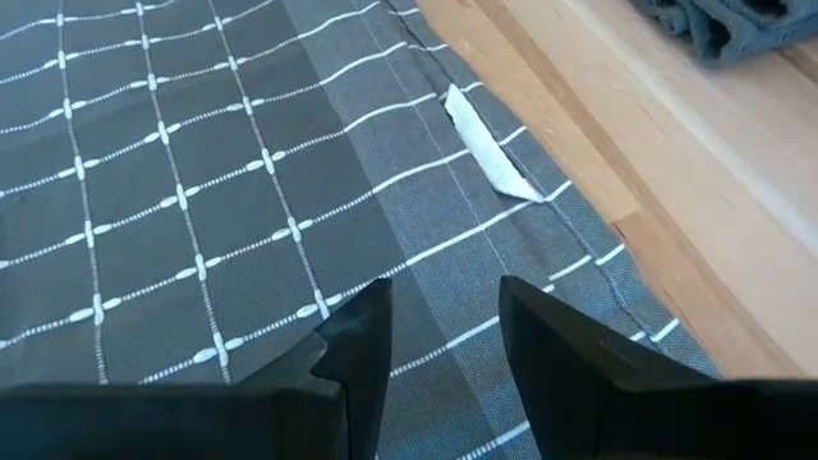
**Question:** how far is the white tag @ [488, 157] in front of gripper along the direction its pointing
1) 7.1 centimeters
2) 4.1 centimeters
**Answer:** 1

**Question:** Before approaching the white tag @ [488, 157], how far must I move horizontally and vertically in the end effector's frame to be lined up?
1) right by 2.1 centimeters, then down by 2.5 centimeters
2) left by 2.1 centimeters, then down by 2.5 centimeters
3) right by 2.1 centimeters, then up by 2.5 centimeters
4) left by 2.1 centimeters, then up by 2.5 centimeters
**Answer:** 3

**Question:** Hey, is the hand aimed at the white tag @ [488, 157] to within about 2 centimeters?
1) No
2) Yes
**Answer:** 1

